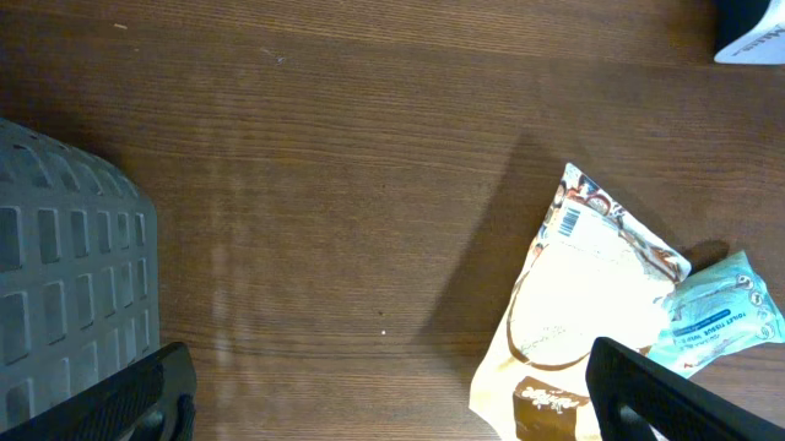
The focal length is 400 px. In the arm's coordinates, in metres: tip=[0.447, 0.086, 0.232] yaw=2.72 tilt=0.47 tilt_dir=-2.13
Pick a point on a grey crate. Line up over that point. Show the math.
Grey crate: at (77, 214)
Where the gripper would land: (373, 262)
Gap right in the picture ≈ -0.162 m
Gap up in the picture ≈ 0.037 m
Picture right, in the arm's axes = (cos(yaw), sin(yaw)) = (cos(2.72), sin(2.72)) = (-0.912, 0.409)
Picture up, in the arm's axes = (-sin(yaw), cos(yaw)) = (-0.409, -0.912)
Move = gap right × picture right + gap up × picture up = -0.162 × (-0.912, 0.409) + 0.037 × (-0.409, -0.912) = (0.133, -0.100) m
Goal = tip + move = (0.447, 0.086) + (0.133, -0.100) = (0.580, -0.014) m
Distance to move = √(0.133² + (-0.100)²) = 0.166 m
Lined up before moving (within 0.02 m)? 0.166 ≥ 0.02, so no
